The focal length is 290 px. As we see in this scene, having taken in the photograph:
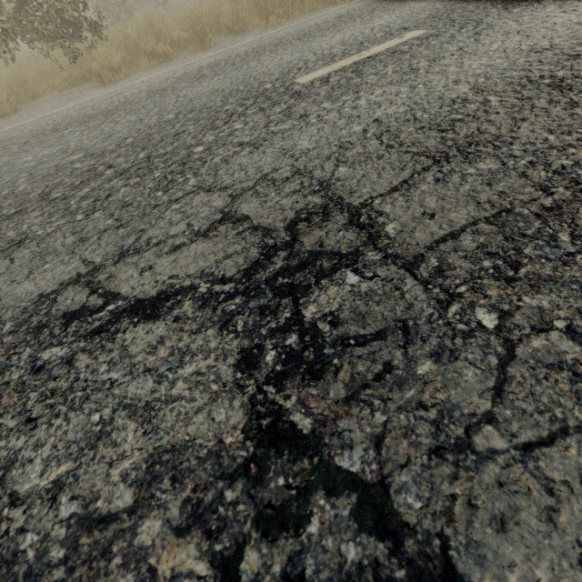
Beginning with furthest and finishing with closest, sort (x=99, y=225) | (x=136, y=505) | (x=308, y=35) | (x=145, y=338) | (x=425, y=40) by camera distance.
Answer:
(x=308, y=35) > (x=425, y=40) > (x=99, y=225) > (x=145, y=338) > (x=136, y=505)

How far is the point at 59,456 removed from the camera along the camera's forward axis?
0.87 m

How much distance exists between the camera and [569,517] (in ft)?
2.01

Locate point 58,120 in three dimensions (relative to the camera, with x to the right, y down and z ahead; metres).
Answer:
(-3.00, -2.20, 3.76)

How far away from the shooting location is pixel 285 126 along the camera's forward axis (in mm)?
2047

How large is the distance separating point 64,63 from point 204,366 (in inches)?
427

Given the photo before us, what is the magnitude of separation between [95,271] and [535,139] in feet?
7.31

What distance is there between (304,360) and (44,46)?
9128 mm

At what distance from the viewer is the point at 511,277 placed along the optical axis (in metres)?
0.98

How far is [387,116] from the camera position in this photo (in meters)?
1.85

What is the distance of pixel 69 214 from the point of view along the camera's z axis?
181cm

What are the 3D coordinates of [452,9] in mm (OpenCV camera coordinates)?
(1817, -3168, 3275)

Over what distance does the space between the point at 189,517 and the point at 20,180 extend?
295cm

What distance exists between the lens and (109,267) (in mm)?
1383

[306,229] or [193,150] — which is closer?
[306,229]

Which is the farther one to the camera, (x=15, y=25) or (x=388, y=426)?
(x=15, y=25)

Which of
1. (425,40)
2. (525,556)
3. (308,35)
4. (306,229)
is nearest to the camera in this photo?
(525,556)

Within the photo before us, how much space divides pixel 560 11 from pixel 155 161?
3.67 m

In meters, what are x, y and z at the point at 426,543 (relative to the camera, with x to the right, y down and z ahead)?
(0.29, 0.54, 0.62)

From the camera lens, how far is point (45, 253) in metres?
1.57

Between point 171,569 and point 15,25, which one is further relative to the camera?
point 15,25

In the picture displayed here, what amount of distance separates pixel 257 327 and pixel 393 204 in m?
0.83

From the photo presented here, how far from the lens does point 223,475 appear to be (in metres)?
0.77
